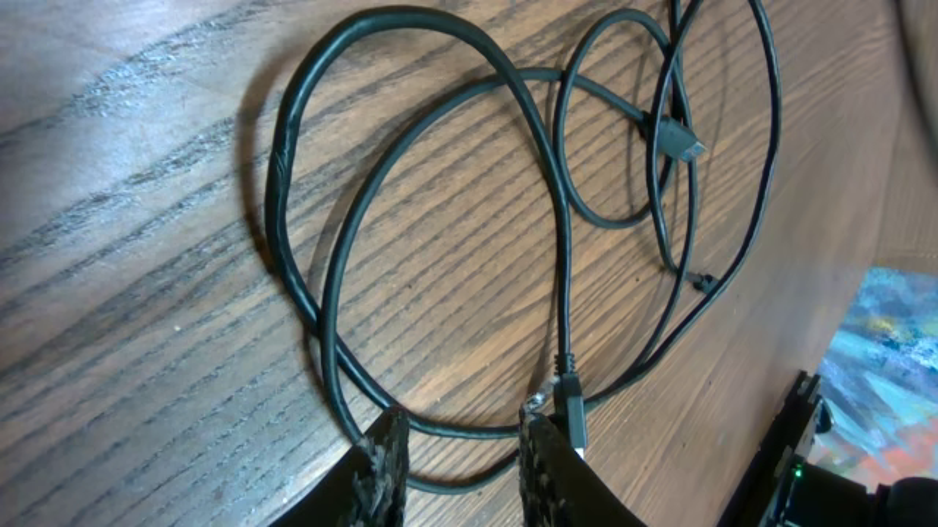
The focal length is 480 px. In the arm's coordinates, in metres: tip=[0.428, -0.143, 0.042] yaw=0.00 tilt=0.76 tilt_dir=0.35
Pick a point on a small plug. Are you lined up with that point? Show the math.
Small plug: at (570, 398)
Spot straight below the gripper: (346, 355)
Offset right in the image ≈ 0.086 m
Offset up in the image ≈ -0.038 m
Image right, in the arm's axes = (cos(yaw), sin(yaw)) = (cos(0.00), sin(0.00)) = (1.000, 0.000)
Image up, in the arm's axes = (-sin(yaw), cos(yaw)) = (0.000, 1.000)
Move = offset right * image right + offset up * image up = 0.086 * (1.000, 0.000) + (-0.038) * (0.000, 1.000) = (0.086, -0.038) m
New position = tip + move = (0.428, -0.143) + (0.086, -0.038) = (0.514, -0.181) m
Distance to move = sqrt(0.086^2 + (-0.038)^2) = 0.094 m
Lined up (within 0.02 m)? 0.094 >= 0.02, so no
